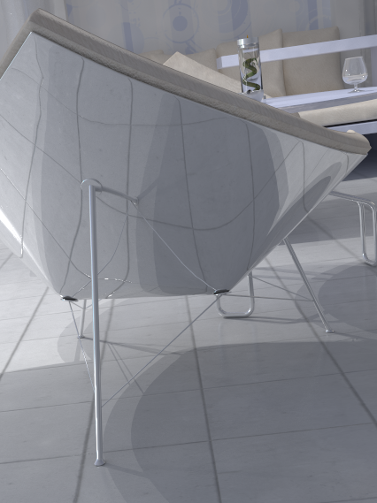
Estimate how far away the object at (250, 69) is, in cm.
228.1
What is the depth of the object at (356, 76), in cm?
213.9
